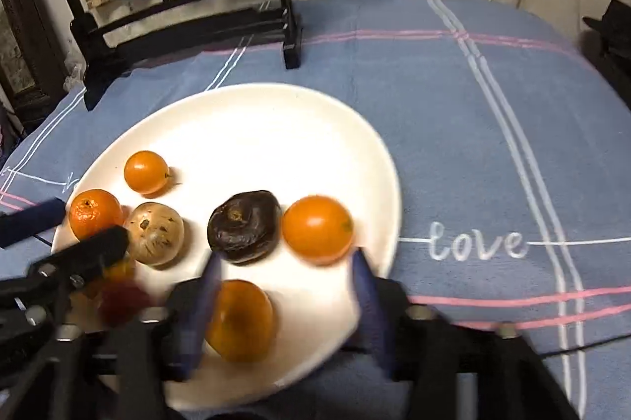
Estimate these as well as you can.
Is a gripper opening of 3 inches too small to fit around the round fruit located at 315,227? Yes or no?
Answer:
No
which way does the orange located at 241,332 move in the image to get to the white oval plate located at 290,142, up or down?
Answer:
Up
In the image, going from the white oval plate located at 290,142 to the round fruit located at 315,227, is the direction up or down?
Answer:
Down
